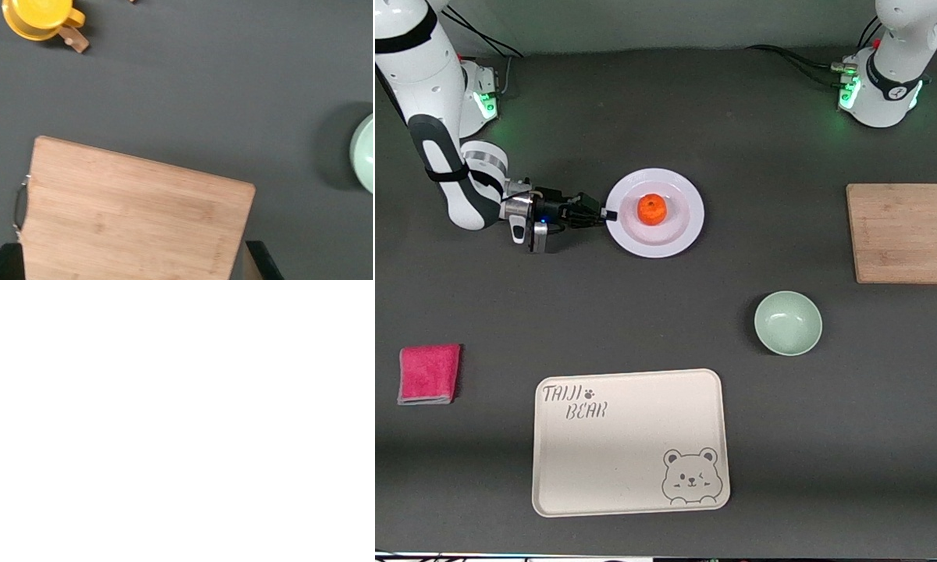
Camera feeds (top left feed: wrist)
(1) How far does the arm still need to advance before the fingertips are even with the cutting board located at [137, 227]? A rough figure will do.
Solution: ~39 centimeters
